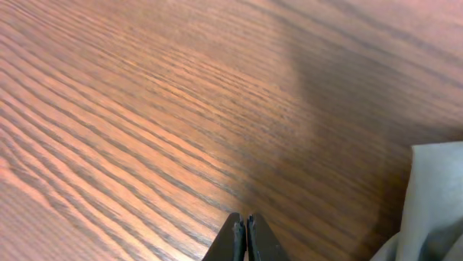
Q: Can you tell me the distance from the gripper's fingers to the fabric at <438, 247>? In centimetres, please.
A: Something like 10.2 centimetres.
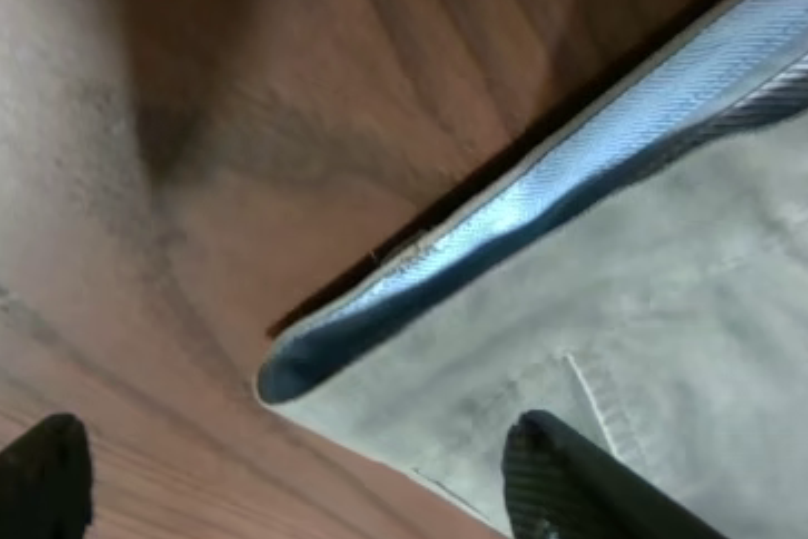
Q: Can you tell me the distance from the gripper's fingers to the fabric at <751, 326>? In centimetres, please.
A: Something like 12.0 centimetres.
